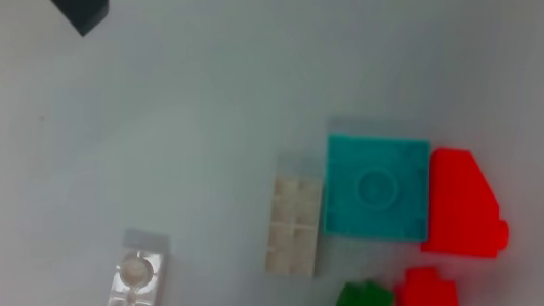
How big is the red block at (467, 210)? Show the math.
True span: about 2.8 cm
Opposite edges: (463, 253), (473, 158)
Span in the image = sqrt((473 - 463)^2 + (253 - 158)^2) = 96 px
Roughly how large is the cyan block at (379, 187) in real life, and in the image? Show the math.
True span: about 3.0 cm
Opposite edges: (327, 184), (427, 191)
Span in the image = sqrt((427 - 327)^2 + (191 - 184)^2) = 100 px
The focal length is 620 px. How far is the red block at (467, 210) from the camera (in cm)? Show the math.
Depth = focal length * true span / span in the image = 620 * 2.8 / 96 = 18.1 cm
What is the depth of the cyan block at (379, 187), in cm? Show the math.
Depth = focal length * true span / span in the image = 620 * 3.0 / 100 = 18.6 cm
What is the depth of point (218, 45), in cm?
21.6
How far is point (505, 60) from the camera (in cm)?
20.4
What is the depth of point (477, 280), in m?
0.193
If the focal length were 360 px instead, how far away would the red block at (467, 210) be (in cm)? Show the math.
Depth = focal length * true span / span in the image = 360 * 2.8 / 96 = 10.5 cm
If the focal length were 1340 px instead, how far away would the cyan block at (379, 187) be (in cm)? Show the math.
Depth = focal length * true span / span in the image = 1340 * 3.0 / 100 = 40.2 cm
